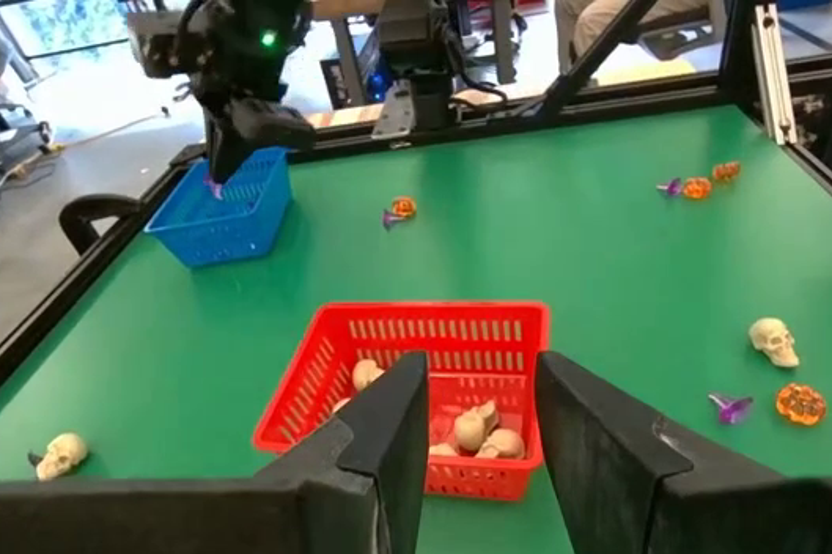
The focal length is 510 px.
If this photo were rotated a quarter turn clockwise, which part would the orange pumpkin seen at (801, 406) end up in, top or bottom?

Bottom.

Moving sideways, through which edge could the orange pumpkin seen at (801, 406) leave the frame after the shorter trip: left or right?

Right.

